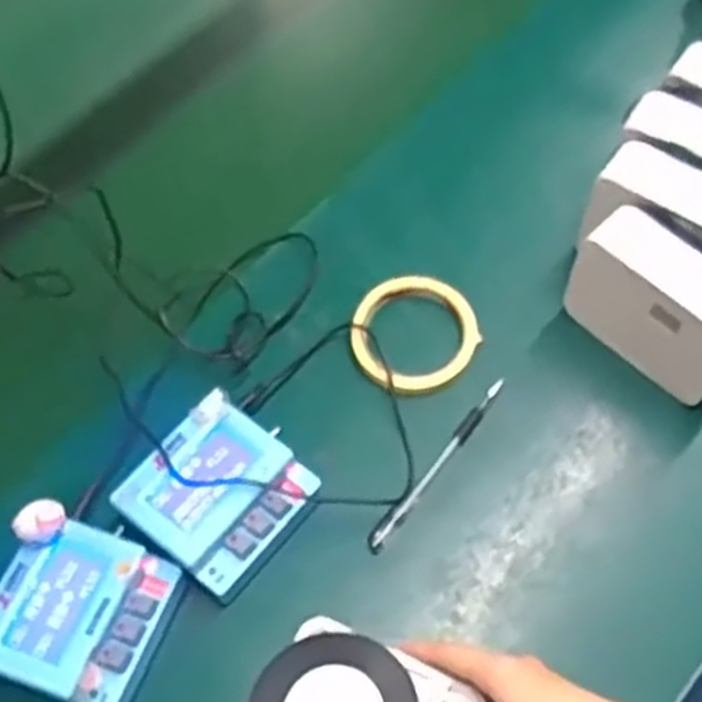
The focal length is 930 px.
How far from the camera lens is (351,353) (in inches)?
27.61

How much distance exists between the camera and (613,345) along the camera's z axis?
0.69m

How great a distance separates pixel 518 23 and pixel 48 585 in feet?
2.08

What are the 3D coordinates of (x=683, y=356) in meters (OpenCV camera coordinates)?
(0.232, 0.004, 0.638)

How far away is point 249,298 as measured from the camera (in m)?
0.73

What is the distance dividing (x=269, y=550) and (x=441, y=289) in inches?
9.45

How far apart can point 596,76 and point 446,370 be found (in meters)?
0.33

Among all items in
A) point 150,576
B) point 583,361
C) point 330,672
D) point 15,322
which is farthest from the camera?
point 15,322

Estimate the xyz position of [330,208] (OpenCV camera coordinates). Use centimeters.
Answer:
(-1.5, -11.3, 76.3)

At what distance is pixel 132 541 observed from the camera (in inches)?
23.97

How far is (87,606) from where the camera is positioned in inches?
22.94

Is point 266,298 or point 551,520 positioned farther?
point 266,298

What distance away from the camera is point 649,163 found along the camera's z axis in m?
0.66

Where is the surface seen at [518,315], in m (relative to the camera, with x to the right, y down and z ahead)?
(0.128, -0.027, 0.714)

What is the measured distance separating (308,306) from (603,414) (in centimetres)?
23.9

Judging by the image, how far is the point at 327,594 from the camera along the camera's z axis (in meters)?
0.62

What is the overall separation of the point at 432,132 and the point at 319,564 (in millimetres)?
408

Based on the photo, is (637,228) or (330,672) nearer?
(330,672)

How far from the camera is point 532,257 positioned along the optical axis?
0.75 meters

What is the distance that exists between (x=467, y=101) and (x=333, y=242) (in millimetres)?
200

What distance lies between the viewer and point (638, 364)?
2.230 feet

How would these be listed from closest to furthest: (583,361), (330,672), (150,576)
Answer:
(330,672)
(150,576)
(583,361)

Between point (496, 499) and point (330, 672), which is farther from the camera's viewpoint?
point (496, 499)
